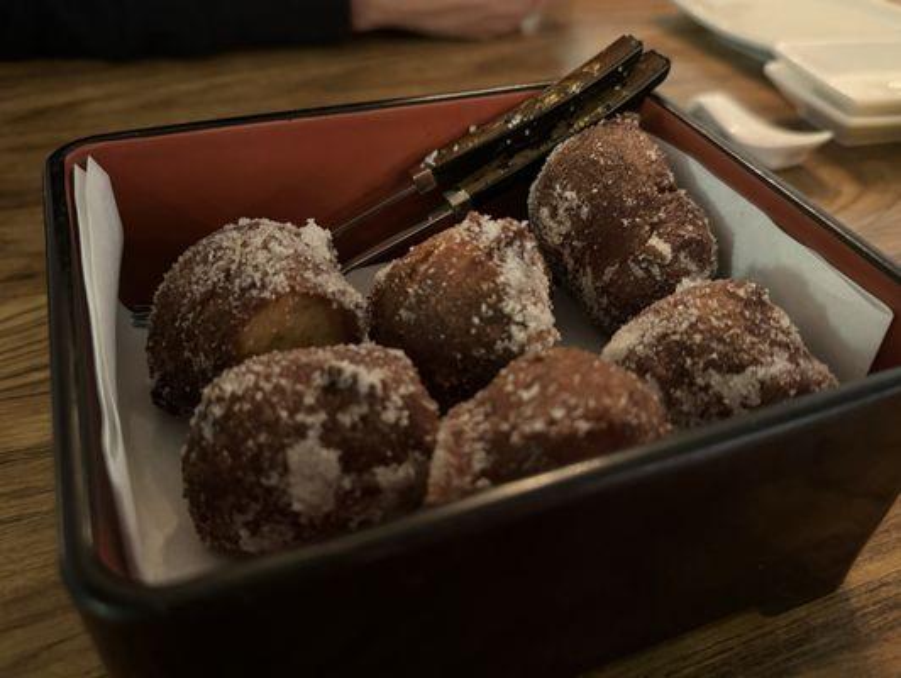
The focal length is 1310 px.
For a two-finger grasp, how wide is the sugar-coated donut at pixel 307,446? 4.9 centimetres
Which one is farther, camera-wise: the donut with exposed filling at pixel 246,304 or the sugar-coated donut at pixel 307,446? The donut with exposed filling
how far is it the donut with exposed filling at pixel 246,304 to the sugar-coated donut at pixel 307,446 5.2 centimetres
